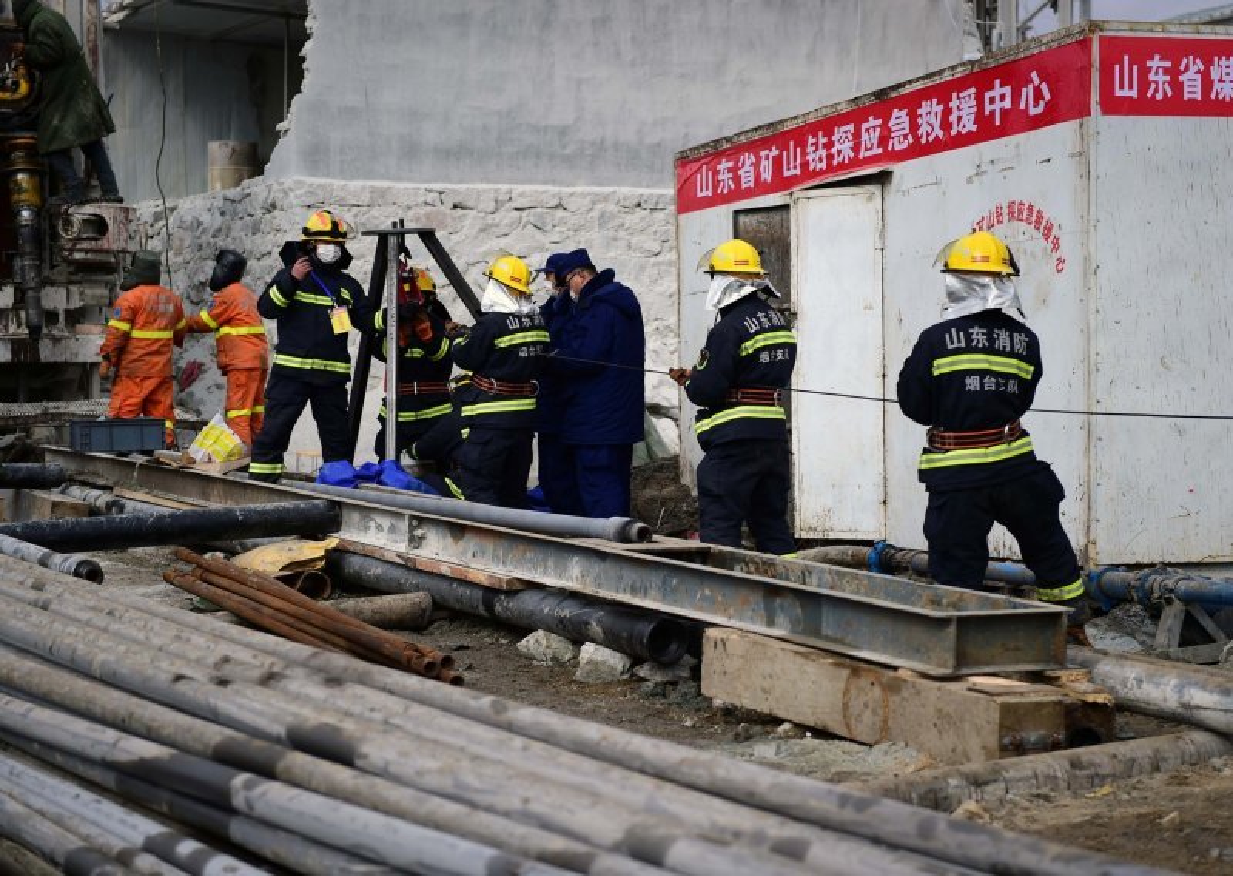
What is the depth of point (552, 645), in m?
7.246
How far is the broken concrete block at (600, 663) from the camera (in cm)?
683.6
